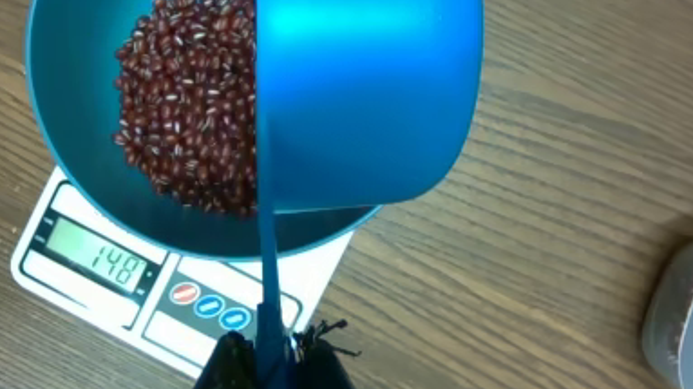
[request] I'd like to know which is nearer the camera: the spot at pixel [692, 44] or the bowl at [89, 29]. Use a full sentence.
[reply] Between the spot at pixel [692, 44] and the bowl at [89, 29], the one closer to the camera is the bowl at [89, 29].
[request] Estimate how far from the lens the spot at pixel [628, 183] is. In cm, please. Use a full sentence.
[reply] The scene depth at the spot at pixel [628, 183] is 34.9 cm.
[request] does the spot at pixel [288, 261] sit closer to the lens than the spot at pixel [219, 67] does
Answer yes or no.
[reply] no
